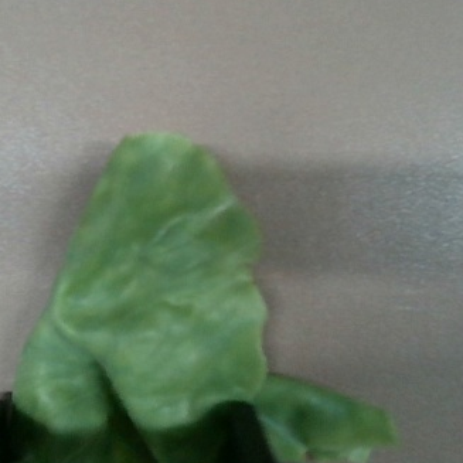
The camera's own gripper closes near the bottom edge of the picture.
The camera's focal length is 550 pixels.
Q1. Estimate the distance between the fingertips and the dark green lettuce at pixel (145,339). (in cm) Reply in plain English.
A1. The distance separating the dark green lettuce at pixel (145,339) from the fingertips is 5.0 centimetres.

